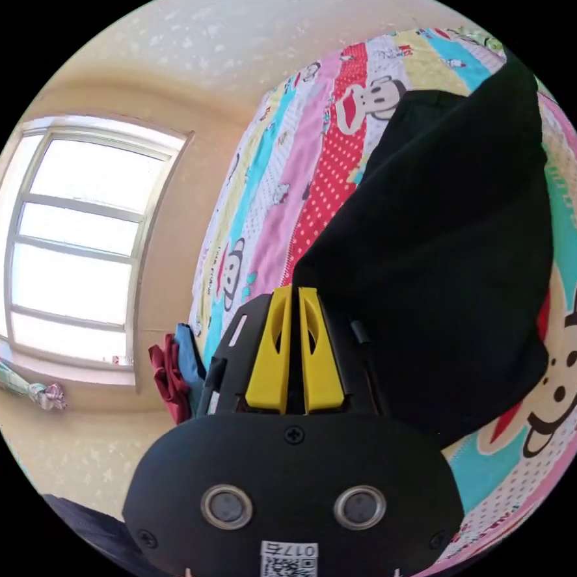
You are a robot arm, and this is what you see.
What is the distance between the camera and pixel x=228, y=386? Its depth is about 6.1 cm.
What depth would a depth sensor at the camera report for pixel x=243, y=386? Around 6.2 cm.
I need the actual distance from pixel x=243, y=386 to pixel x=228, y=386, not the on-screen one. That's roughly 0.6 cm.
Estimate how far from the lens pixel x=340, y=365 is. The camera is 6.8 cm from pixel x=340, y=365.
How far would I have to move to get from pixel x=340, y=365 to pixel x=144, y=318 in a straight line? Close to 149.1 cm.
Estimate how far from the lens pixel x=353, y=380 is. Maybe 6.2 cm.
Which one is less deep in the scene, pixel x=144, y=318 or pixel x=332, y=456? Pixel x=332, y=456 is closest.
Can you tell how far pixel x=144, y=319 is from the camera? Its depth is about 108.1 cm.
